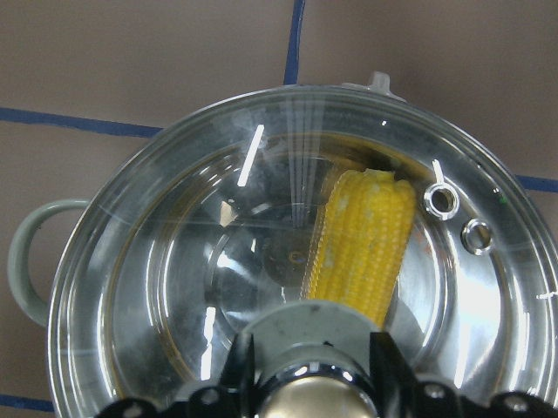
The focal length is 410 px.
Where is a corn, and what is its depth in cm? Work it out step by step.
Position in the image: (364, 225)
Edges: (320, 231), (403, 254)
Size in pixels = √((403 - 320)² + (254 - 231)²) = 86 px
Physical size ≈ 4.9 cm
Depth = focal length · physical size / size in pixels = 410 · 4.9 / 86 = 23.4 cm
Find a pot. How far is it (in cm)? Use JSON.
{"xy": [190, 244], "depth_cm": 25.6}
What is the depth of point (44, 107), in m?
0.308
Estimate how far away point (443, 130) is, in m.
0.192
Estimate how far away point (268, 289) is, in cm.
28.3
